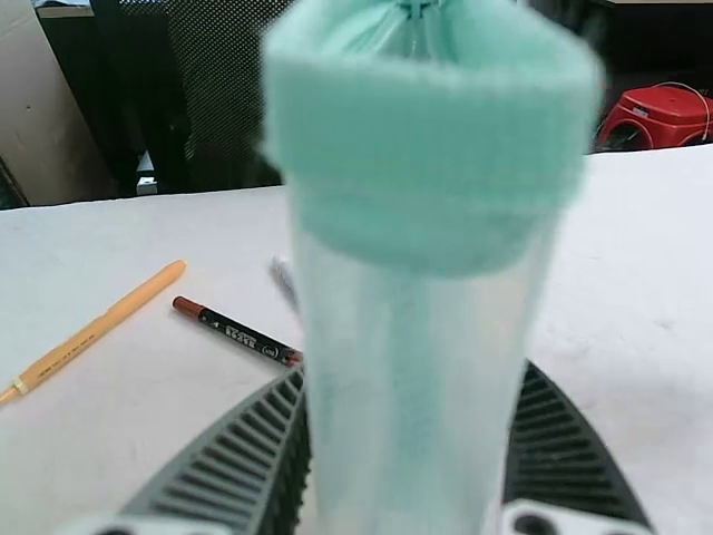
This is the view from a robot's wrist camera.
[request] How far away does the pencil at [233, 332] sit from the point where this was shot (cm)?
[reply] 30.6
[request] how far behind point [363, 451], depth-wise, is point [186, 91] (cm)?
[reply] 46.7
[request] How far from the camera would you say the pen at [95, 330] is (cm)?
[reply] 31.3
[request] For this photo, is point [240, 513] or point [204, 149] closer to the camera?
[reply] point [240, 513]
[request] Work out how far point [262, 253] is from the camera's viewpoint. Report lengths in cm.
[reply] 37.3
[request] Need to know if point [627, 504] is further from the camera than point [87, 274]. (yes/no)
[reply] no
